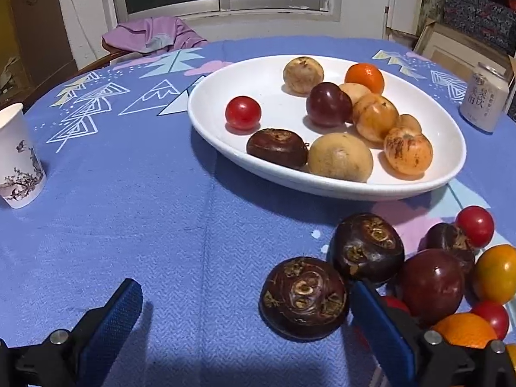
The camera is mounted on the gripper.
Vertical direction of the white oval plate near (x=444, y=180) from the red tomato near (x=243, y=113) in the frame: down
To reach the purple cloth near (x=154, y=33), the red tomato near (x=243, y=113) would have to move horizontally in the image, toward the left.
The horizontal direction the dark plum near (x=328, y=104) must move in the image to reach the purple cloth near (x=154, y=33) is left.
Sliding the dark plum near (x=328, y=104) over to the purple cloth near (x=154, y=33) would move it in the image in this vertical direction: up.
